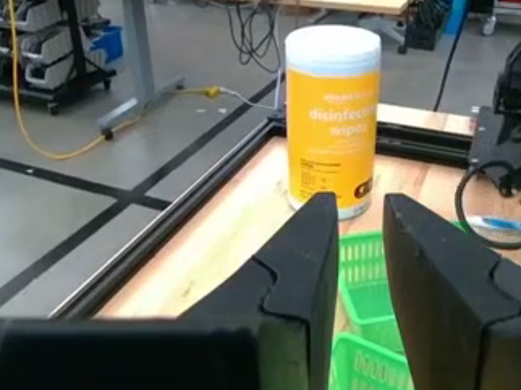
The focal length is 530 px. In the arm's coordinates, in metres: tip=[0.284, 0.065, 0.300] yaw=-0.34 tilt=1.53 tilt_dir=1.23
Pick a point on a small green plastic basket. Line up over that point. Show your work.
Small green plastic basket: at (369, 376)
Spot straight below the gripper: below the image
Offset right in the image ≈ 0.037 m
Offset up in the image ≈ 0.200 m
Image right, in the arm's axes = (cos(yaw), sin(yaw)) = (cos(-0.34), sin(-0.34)) = (0.943, -0.333)
Image up, in the arm's axes = (-sin(yaw), cos(yaw)) = (0.333, 0.943)
Move = offset right * image right + offset up * image up = 0.037 * (0.943, -0.333) + 0.200 * (0.333, 0.943) = (0.101, 0.176) m
Goal = tip + move = (0.284, 0.065) + (0.101, 0.176) = (0.385, 0.241) m
Length of the move = sqrt(0.101^2 + 0.176^2) = 0.203 m
Already lined up (within 0.02 m)? 0.203 >= 0.02, so no
